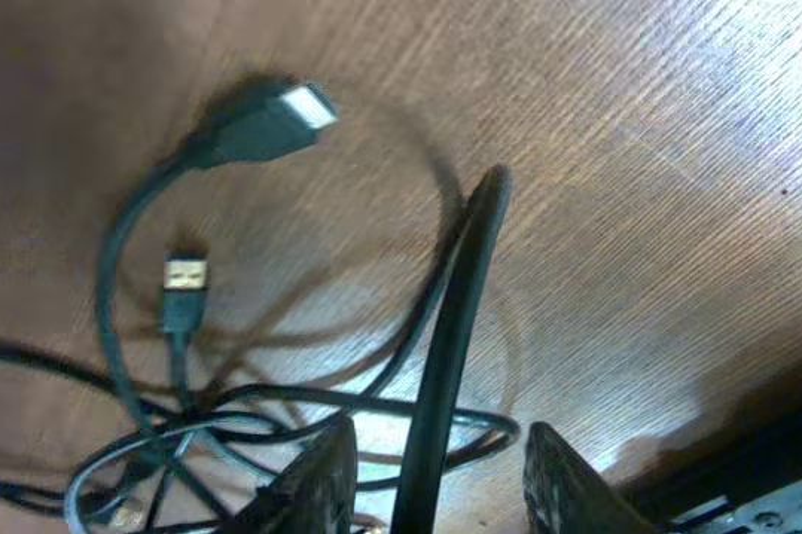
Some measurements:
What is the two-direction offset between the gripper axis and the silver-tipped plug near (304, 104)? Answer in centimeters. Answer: It's 4.1 cm left and 5.6 cm up in the gripper's frame.
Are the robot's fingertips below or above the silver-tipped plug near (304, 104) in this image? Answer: The robot's fingertips appear below the silver-tipped plug near (304, 104) in the image.
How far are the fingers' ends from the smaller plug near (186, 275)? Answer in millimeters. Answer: roughly 132 mm
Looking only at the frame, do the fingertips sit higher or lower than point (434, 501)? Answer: The fingertips are higher in the frame.
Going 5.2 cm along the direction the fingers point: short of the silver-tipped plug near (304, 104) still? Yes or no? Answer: yes
